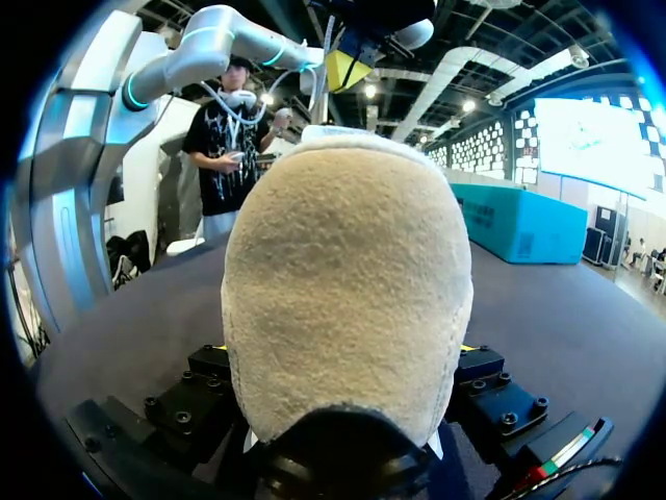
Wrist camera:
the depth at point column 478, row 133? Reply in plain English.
521.4cm from the camera.
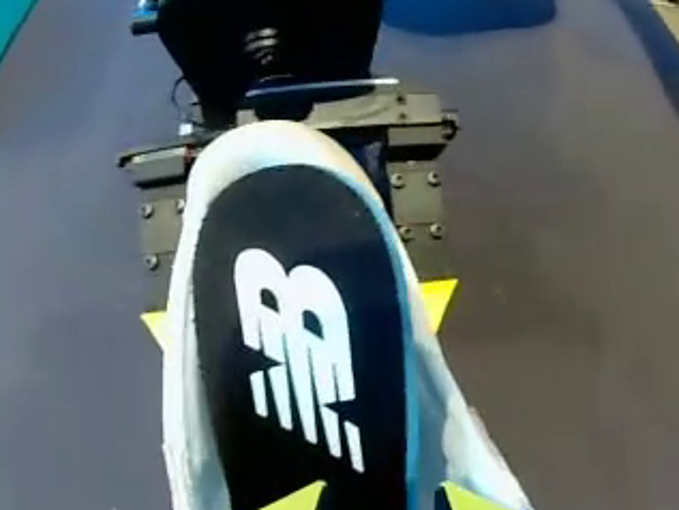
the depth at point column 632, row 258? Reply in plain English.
22.5cm from the camera.
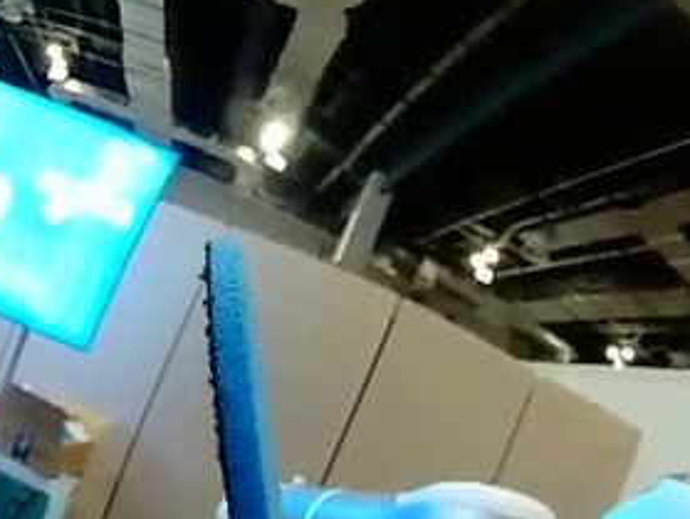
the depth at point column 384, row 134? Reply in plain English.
634.5cm from the camera.
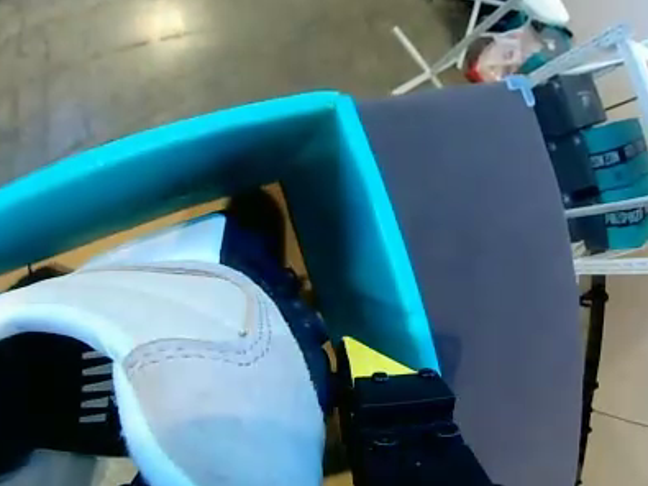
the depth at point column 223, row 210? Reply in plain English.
23.9cm from the camera.
